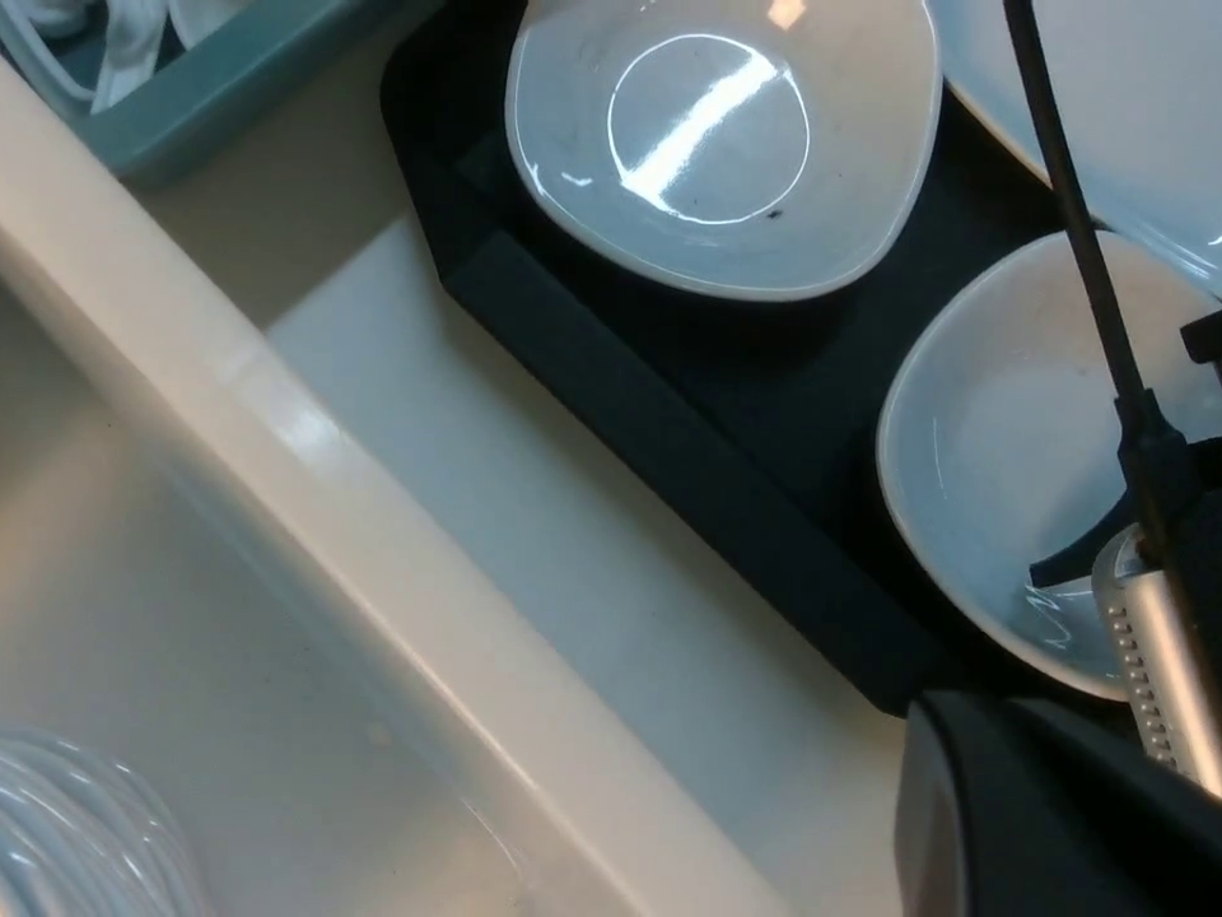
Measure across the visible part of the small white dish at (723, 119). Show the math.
Actual size ≈ 12.8 cm
Edge pixels: (511, 150), (931, 150)
Apparent size = 931 - 511 = 420 px
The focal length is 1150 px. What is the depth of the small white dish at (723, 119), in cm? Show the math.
Distance = focal length × actual size / apparent size = 1150 × 12.8 / 420 = 35.0 cm
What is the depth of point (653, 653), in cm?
33.6
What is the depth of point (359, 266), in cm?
34.8
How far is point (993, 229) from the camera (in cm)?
36.7
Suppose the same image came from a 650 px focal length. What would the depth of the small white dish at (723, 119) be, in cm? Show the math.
Distance = focal length × actual size / apparent size = 650 × 12.8 / 420 = 19.8 cm
